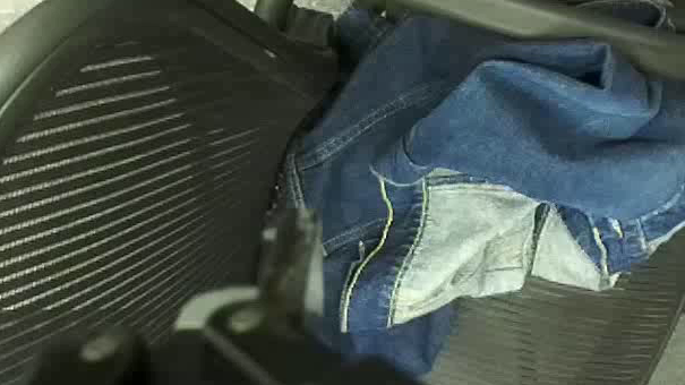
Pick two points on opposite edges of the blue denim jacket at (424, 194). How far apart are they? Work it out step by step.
Actual size ≈ 33.5 cm
Endpoints: (285, 174), (673, 232)
Apparent size = √((673 - 285)² + (232 - 174)²) = 392 px
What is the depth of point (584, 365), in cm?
100.5
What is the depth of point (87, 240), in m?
0.450
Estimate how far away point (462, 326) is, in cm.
95.3
